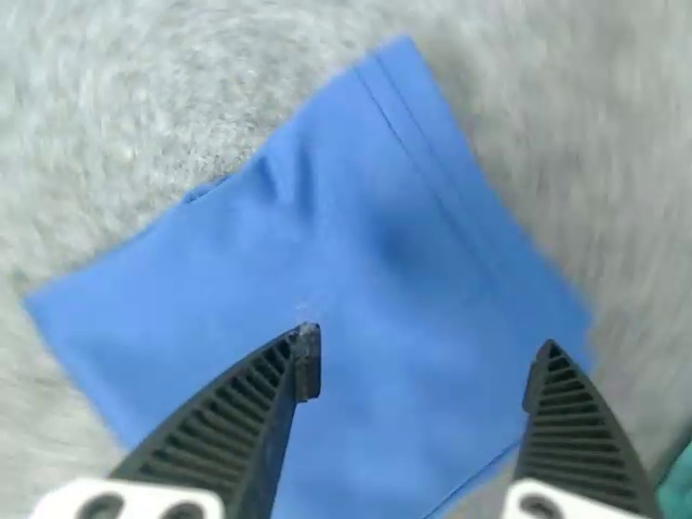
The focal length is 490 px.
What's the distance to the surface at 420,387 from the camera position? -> 19.4 centimetres or so.
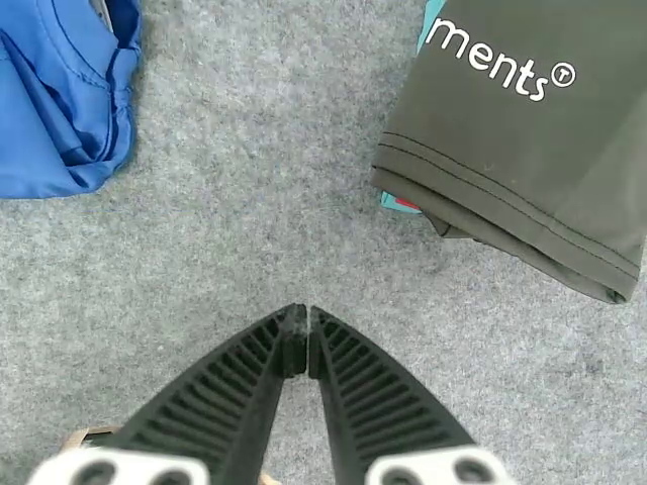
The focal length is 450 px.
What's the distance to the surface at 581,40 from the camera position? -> 22.8 centimetres or so.
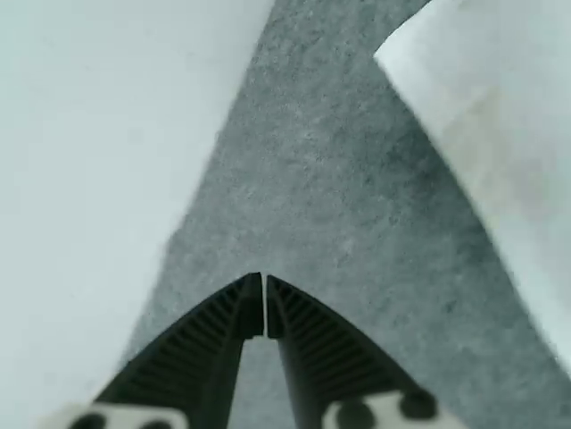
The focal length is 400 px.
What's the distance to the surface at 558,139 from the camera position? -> 17.9 centimetres or so.
